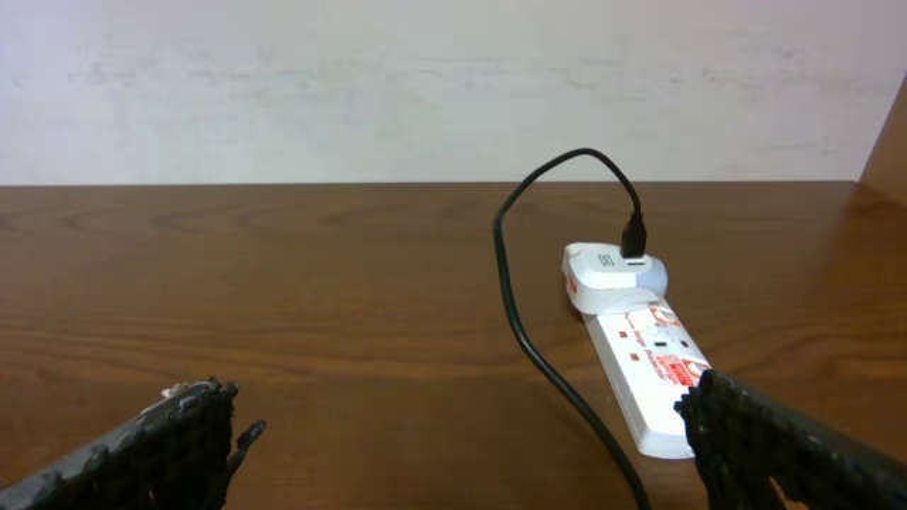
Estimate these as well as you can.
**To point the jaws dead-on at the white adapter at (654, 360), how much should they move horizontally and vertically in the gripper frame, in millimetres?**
right by 134 millimetres, then down by 119 millimetres

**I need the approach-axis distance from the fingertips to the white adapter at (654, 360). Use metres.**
0.175 metres

